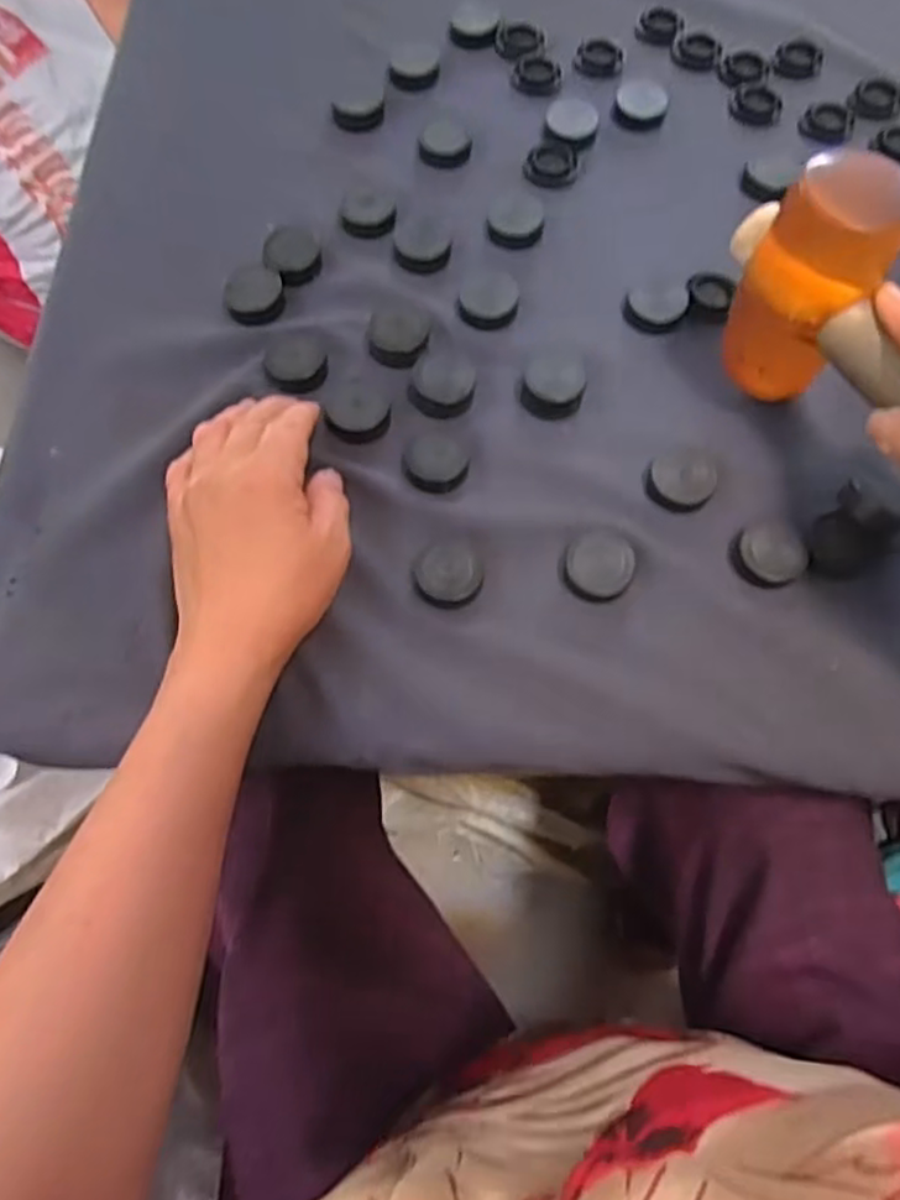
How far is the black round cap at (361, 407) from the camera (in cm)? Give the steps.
Edge pixels: (323, 411), (390, 411)
Real size ~ 3.6 cm
Size in the image = 390 - 323 = 67 px
Focal length ~ 830 px
Depth = focal length * real size / size in the image = 830 * 3.6 / 67 = 44.6 cm
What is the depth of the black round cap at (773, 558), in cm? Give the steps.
Edge pixels: (728, 554), (808, 554)
Real size ~ 3.9 cm
Size in the image = 808 - 728 = 80 px
Depth = focal length * real size / size in the image = 830 * 3.9 / 80 = 40.5 cm
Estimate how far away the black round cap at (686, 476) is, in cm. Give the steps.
Edge pixels: (643, 480), (718, 480)
Real size ~ 3.8 cm
Size in the image = 718 - 643 = 75 px
Depth = focal length * real size / size in the image = 830 * 3.8 / 75 = 42.1 cm
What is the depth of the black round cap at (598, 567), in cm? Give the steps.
Edge pixels: (560, 565), (636, 565)
Real size ~ 3.7 cm
Size in the image = 636 - 560 = 76 px
Depth = focal length * real size / size in the image = 830 * 3.7 / 76 = 40.4 cm
